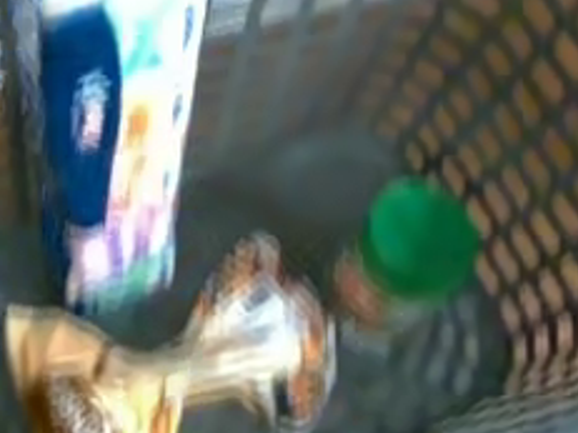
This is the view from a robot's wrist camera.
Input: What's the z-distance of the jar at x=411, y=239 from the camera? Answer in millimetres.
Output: 489 millimetres
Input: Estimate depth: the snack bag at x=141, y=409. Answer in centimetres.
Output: 48 centimetres
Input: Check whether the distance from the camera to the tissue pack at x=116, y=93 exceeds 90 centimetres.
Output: no
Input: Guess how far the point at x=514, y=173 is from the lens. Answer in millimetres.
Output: 560 millimetres
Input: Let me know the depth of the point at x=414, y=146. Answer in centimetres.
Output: 62 centimetres
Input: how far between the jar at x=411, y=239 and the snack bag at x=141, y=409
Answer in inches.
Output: 7 inches
